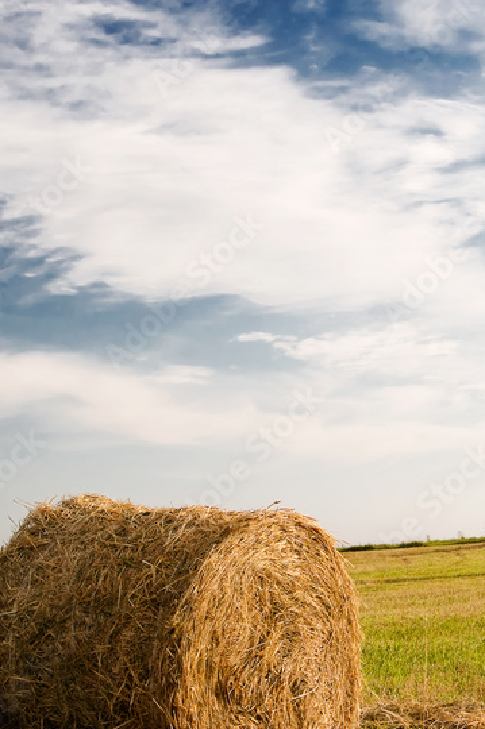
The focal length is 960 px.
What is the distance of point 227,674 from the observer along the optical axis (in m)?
7.18

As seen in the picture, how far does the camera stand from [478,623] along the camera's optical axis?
1528 cm

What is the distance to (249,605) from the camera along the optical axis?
741 centimetres

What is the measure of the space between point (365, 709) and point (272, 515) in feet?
8.16

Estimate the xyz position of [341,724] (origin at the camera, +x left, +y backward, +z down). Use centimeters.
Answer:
(-81, -793, 290)

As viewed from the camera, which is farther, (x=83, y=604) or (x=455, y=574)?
(x=455, y=574)

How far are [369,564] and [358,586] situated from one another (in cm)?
1217

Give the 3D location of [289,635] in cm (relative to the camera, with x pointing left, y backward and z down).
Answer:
(-38, -779, 215)

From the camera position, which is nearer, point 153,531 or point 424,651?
point 153,531

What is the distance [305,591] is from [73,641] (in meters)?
1.86

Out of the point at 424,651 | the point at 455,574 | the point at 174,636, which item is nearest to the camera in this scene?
the point at 174,636

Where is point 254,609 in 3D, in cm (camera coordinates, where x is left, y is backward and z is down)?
(-10, -747, 187)

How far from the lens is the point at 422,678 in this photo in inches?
405

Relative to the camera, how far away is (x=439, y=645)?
12587mm

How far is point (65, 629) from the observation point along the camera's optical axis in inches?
297

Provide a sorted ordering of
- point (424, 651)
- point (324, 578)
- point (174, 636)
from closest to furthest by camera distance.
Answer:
point (174, 636)
point (324, 578)
point (424, 651)

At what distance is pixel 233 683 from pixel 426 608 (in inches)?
475

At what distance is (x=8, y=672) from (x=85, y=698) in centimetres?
91

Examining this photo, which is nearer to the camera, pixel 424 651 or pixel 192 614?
pixel 192 614

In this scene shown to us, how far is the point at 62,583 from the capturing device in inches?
301

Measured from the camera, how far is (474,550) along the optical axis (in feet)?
142

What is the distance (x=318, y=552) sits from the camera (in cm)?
812

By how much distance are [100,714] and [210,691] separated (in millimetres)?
852
